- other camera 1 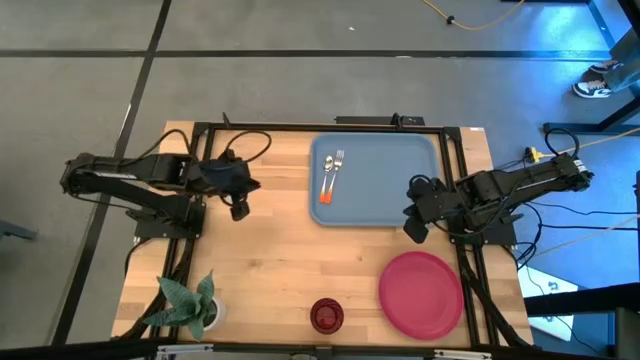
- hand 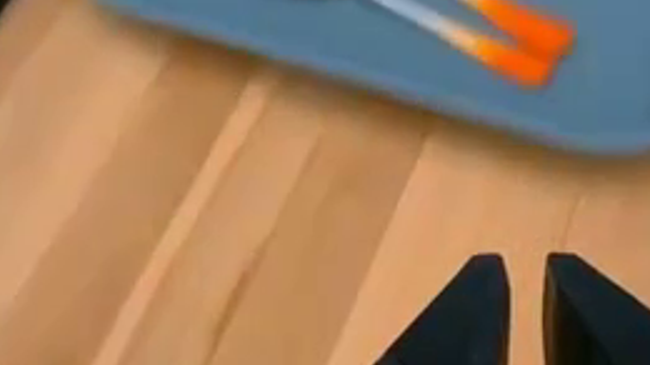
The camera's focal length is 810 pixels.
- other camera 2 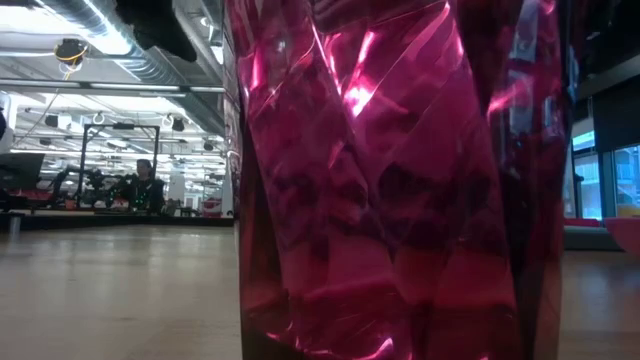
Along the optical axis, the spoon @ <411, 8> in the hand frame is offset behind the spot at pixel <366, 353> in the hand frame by 6.2 cm.
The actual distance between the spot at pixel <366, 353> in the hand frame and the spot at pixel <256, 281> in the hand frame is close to 5.9 cm.
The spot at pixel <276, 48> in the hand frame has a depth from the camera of 38.6 cm.
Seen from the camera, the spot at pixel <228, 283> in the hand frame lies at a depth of 36.3 cm.
